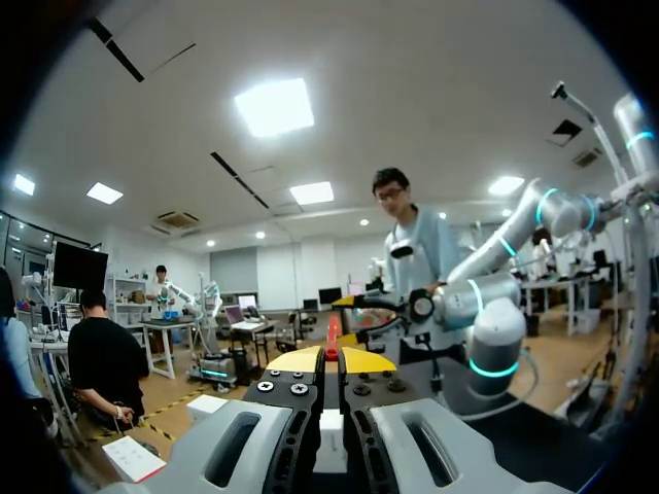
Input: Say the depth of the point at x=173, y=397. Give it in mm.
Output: about 1457 mm
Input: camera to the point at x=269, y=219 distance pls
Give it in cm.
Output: about 399.5 cm
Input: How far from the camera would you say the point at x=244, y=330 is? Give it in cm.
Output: about 211.4 cm
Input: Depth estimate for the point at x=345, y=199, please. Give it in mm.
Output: about 3669 mm
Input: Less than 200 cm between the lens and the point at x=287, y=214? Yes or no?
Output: no
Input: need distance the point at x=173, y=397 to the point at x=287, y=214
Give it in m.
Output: about 3.559 m
